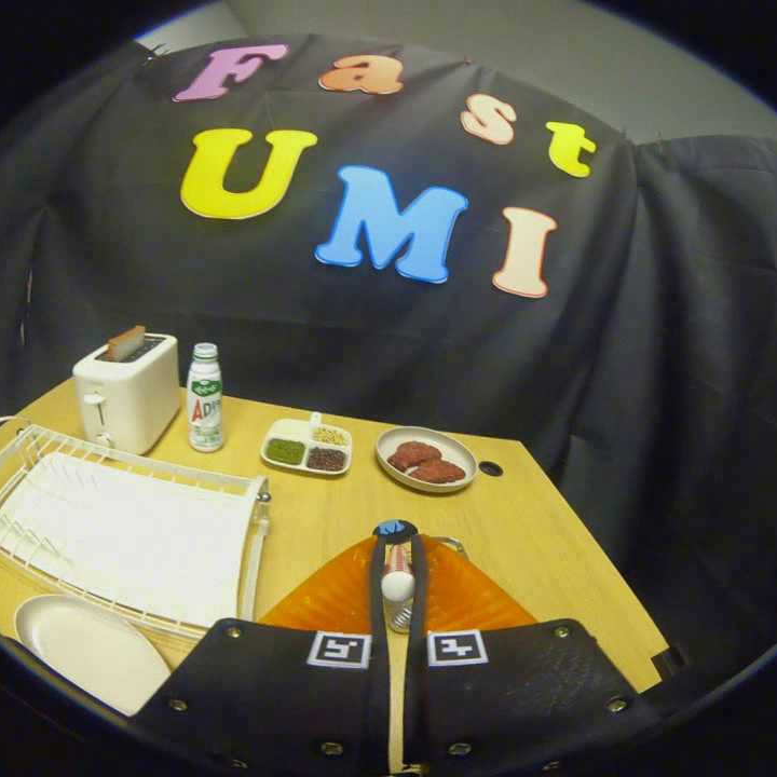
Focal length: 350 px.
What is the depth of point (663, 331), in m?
0.785
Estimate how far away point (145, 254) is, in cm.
62.6
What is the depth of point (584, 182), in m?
0.799
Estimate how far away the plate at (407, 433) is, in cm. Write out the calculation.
Real size ≈ 19.4 cm
Edge pixels: (377, 444), (475, 476)
Size in pixels = √((475 - 377)² + (476 - 444)²) = 103 px
Distance = focal length · real size / size in pixels = 350 · 19.4 / 103 = 65.9 cm
